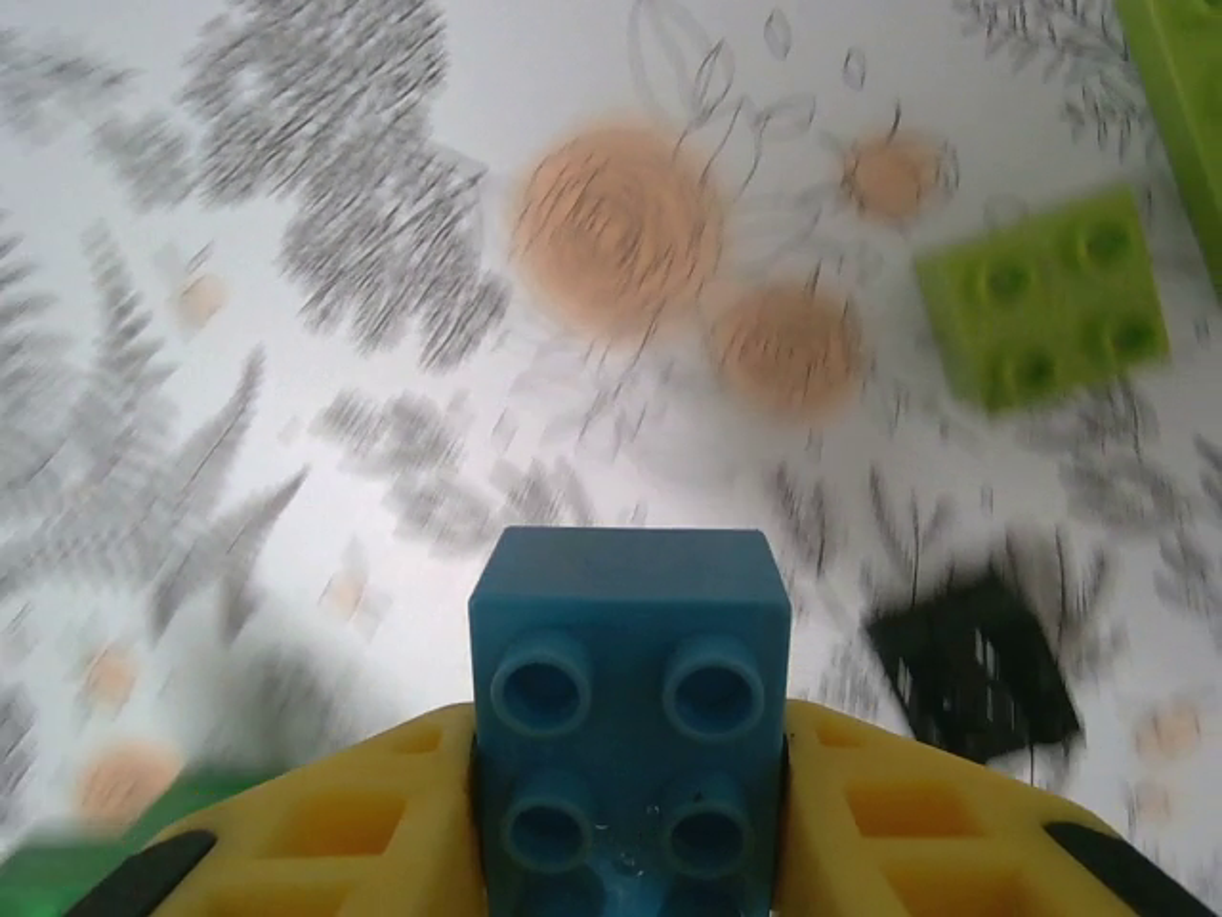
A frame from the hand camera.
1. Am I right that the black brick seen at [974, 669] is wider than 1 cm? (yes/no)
yes
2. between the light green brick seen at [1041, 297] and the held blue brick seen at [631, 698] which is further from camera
light green brick
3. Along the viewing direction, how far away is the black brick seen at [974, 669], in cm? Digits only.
14.3
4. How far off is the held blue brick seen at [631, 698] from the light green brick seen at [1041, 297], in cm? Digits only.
10.2
